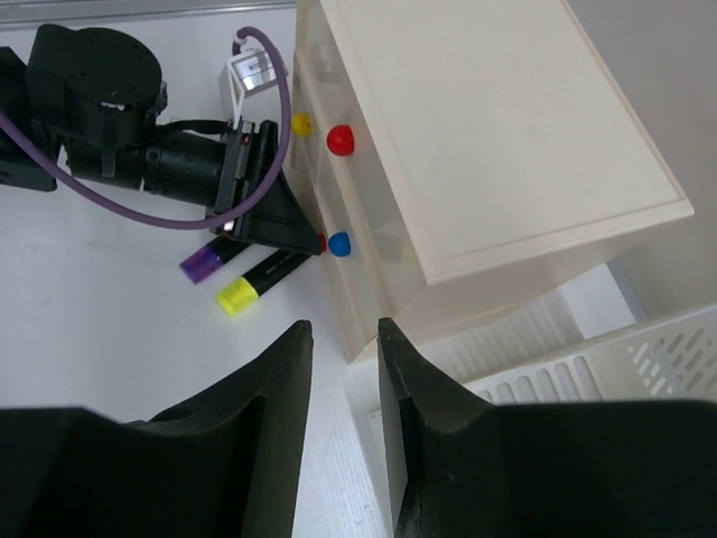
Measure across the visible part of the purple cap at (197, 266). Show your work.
True size ≈ 3.3 cm
Endpoints: (187, 275), (216, 253)
Size in the image = √((216 - 187)² + (275 - 253)²) = 36 px
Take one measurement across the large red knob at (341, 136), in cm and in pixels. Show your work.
True size ≈ 1.8 cm
Endpoints: (341, 124), (341, 156)
Size in the image = 156 - 124 = 32 px
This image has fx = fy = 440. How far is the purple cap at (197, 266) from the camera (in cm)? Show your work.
Depth = focal length · true size / size in the image = 440 · 3.3 / 36 = 40.3 cm
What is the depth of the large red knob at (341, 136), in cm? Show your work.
Depth = focal length · true size / size in the image = 440 · 1.8 / 32 = 24.8 cm
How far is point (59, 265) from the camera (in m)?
0.409
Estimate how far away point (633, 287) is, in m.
0.513
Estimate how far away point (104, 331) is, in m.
0.396
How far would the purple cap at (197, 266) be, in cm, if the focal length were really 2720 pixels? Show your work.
Depth = focal length · true size / size in the image = 2720 · 3.3 / 36 = 249.3 cm
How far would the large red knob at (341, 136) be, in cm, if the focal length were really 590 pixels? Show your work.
Depth = focal length · true size / size in the image = 590 · 1.8 / 32 = 33.2 cm
